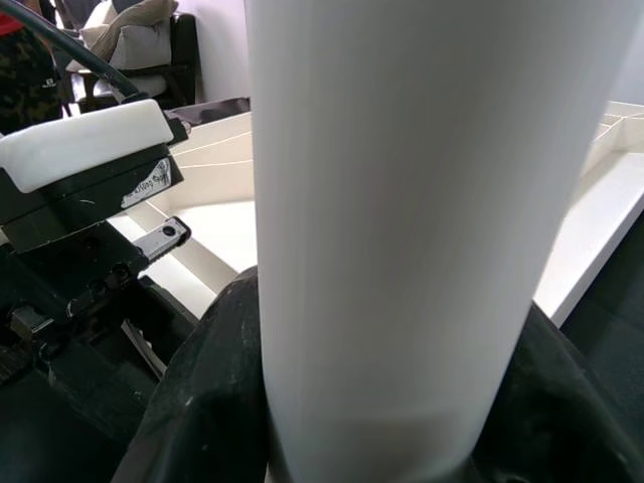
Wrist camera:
The distance from the camera to the spot at (465, 462) is 61 millimetres.
Measured from the camera, the spot at (575, 363) is 58 millimetres away.
As for the spot at (387, 260) and the spot at (141, 108), the farther away is the spot at (141, 108).
The distance between the camera and the spot at (371, 437) comes out to 56 millimetres.
Between the spot at (70, 275) and the spot at (141, 108), the distance is 59 millimetres.
